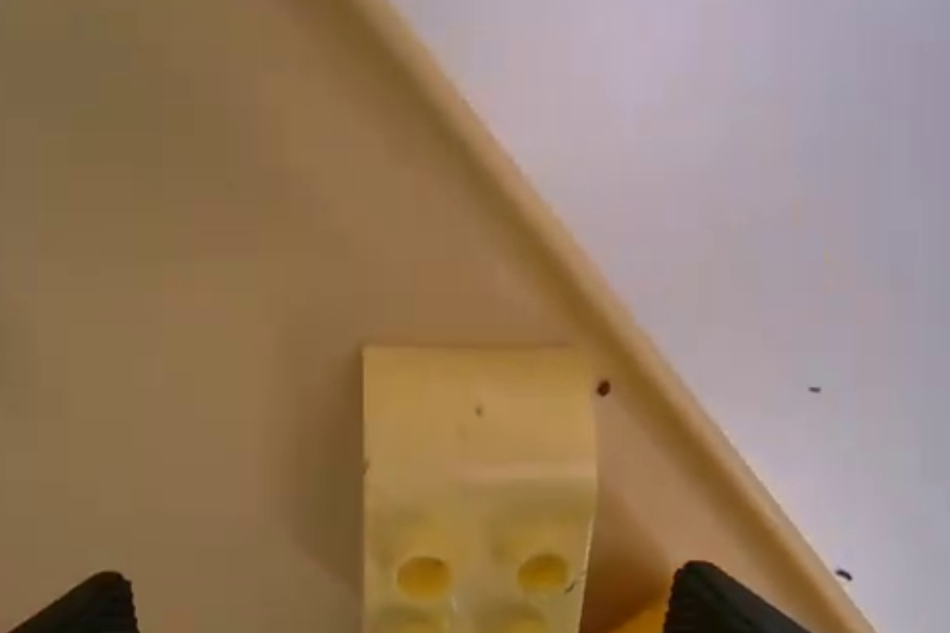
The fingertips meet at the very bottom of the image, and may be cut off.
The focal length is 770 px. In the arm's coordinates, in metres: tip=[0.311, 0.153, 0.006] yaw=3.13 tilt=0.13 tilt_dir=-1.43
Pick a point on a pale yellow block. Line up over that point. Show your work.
Pale yellow block: at (480, 523)
Spot straight below the gripper: (405, 549)
Error right in the image ≈ 0.010 m
Error up in the image ≈ 0.004 m
Image right, in the arm's axes = (cos(yaw), sin(yaw)) = (cos(3.13), sin(3.13)) = (-1.000, 0.012)
Image up, in the arm's axes = (-sin(yaw), cos(yaw)) = (-0.012, -1.000)
Move = error right × image right + error up × image up = 0.010 × (-1.000, 0.012) + 0.004 × (-0.012, -1.000) = (-0.010, -0.004) m
Target = tip + move = (0.311, 0.153) + (-0.010, -0.004) = (0.301, 0.149) m
Length of the move = √((-0.010)² + (-0.004)²) = 0.011 m
Lined up already (within 0.02 m)? 0.011 < 0.02, so yes
